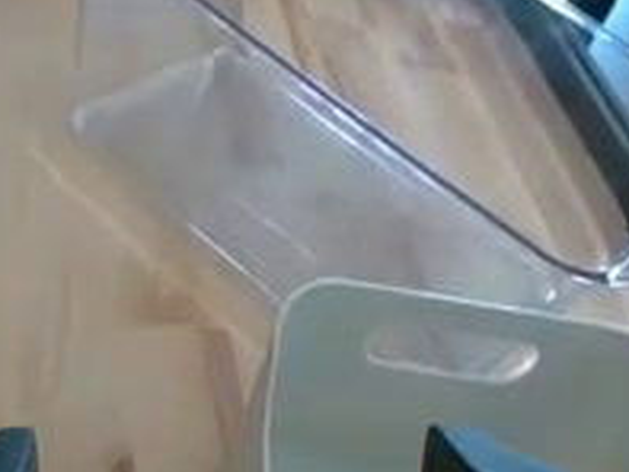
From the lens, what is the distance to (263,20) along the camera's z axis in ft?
1.849

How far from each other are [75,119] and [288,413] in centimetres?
18.1

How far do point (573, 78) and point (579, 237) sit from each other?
0.130 m

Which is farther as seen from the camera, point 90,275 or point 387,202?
point 387,202

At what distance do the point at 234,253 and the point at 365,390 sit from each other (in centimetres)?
10.8

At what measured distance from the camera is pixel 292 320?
12.12 inches

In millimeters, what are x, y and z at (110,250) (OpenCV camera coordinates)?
(-80, 6, 401)

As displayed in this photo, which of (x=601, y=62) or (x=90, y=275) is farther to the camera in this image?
(x=601, y=62)

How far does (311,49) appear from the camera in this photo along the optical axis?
55.9 centimetres

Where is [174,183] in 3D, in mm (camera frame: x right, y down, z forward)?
(-61, -22, 443)

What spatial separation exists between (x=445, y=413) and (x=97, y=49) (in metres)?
0.251

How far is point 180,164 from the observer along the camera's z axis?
45.3 centimetres

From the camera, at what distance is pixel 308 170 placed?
48.3 cm

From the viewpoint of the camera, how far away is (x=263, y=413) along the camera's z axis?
0.956ft

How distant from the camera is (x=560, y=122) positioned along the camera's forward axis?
23.24 inches

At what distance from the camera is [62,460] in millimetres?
325

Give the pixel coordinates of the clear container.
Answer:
(423, 59)
